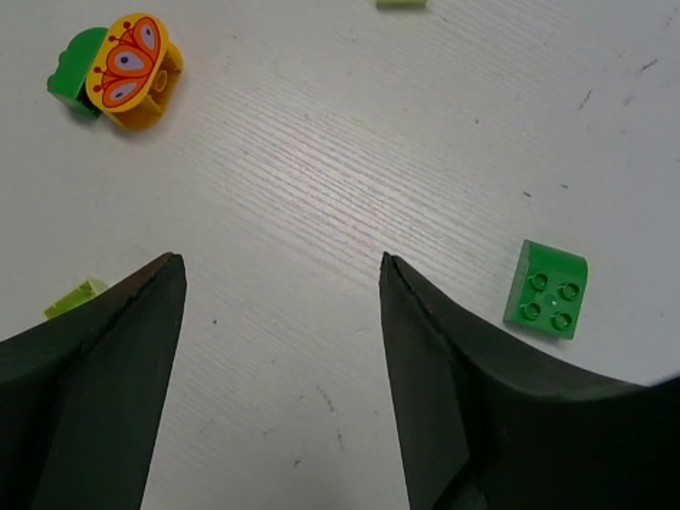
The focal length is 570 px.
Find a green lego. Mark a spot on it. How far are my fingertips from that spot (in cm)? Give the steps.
Where the fingertips would meet: pixel (281, 268), depth ≈ 14.9 cm
Green lego: pixel (549, 282), depth ≈ 29.1 cm
Ahead = object depth − fingertip depth = 29.1 − 14.9 = 14.2 cm
Right of the fingertips ≈ 13.3 cm
Down from the fingertips ≈ 2.3 cm
Total distance = √(ahead² + right² + down²) = √(14.2² + 13.3² + 2.3²) = 19.6 cm
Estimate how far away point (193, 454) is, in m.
0.30
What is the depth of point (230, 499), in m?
0.30
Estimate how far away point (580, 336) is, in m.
0.30
